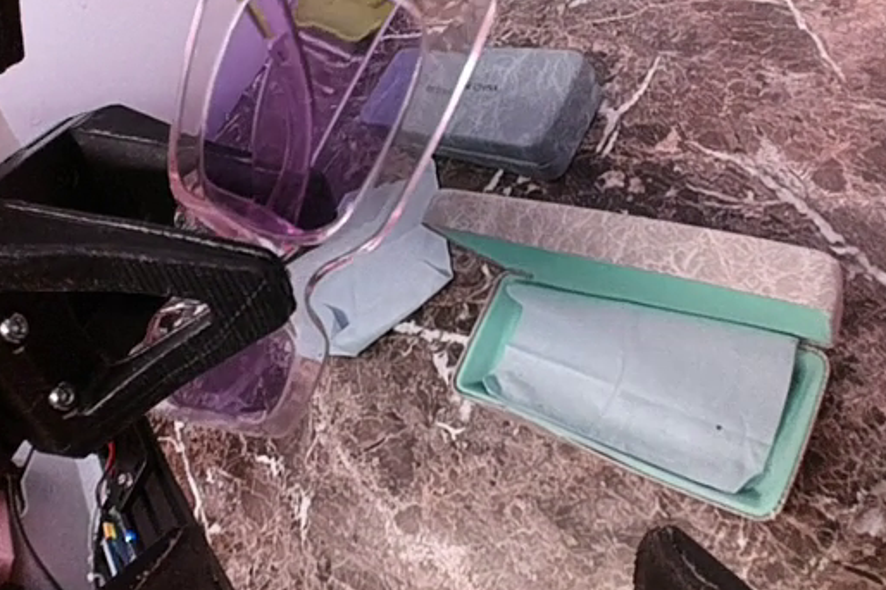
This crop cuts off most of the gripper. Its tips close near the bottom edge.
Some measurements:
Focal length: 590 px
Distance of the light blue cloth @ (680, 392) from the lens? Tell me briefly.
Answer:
22.0 cm.
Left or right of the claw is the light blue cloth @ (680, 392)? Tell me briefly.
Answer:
Right, no doubt.
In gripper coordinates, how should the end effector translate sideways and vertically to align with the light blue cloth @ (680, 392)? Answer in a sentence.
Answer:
It's 10.4 cm right and 5.4 cm down in the gripper's frame.
